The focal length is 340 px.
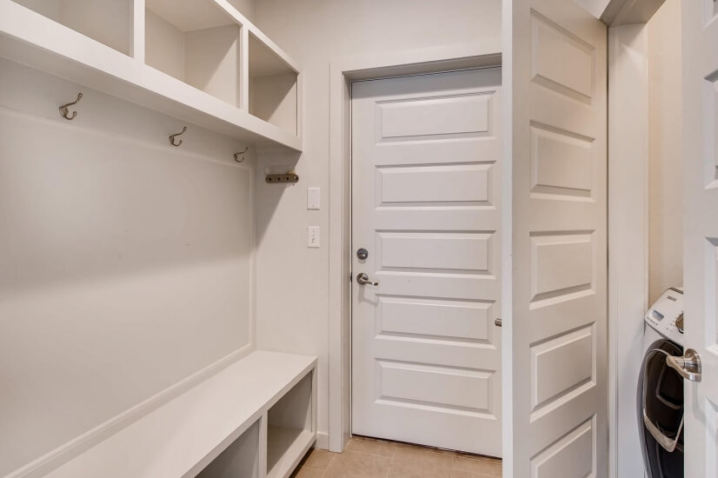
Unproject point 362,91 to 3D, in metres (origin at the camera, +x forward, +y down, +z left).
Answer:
(1.97, -0.85, -0.02)

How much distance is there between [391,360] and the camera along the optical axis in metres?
1.95

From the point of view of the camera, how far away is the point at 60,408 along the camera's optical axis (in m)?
1.06

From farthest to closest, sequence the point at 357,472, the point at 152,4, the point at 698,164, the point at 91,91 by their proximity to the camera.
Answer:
the point at 357,472 → the point at 152,4 → the point at 91,91 → the point at 698,164

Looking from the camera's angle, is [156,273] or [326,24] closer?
[156,273]

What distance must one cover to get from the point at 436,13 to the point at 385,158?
77 centimetres

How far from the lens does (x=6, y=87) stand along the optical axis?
0.92 meters

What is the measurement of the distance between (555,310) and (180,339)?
1.54 metres

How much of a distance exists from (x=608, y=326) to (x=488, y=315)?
54 cm

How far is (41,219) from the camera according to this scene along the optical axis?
3.32 feet

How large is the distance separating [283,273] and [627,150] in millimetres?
1732

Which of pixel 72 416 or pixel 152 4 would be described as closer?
pixel 72 416

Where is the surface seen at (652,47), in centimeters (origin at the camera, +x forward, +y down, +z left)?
(136, -76, -117)

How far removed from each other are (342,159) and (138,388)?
139 centimetres

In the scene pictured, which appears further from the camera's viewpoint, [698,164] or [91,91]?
[91,91]

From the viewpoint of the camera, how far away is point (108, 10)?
3.40 feet

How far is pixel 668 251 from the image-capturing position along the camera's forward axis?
1354mm

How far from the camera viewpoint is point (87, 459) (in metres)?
1.09

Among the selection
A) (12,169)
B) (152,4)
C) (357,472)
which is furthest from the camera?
(357,472)

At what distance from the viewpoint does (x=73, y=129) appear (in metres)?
1.08

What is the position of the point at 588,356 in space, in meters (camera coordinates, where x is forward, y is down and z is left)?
(1.35, 0.46, -0.90)

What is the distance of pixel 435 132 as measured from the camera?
6.06 ft

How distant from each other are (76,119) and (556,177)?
1.61 meters
